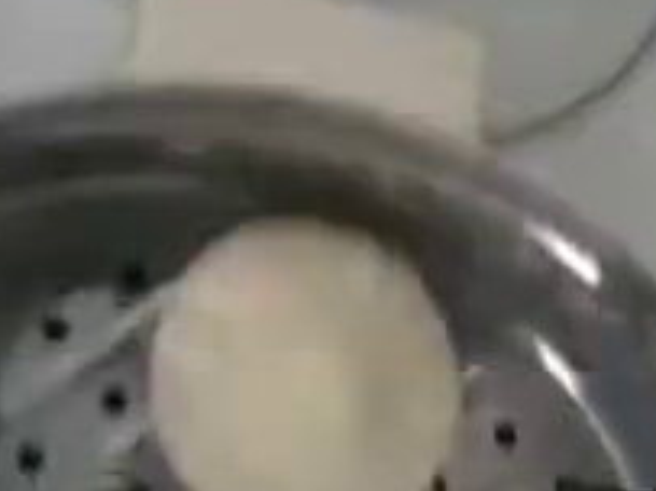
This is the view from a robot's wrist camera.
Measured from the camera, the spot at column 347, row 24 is 22.9 centimeters away.
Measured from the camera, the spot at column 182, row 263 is 27.0 centimeters away.
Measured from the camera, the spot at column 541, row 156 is 45.2 centimeters away.
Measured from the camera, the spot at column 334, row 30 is 22.8 centimeters away.
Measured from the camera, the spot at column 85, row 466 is 25.8 centimeters away.
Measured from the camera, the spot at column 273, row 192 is 23.1 centimeters away.
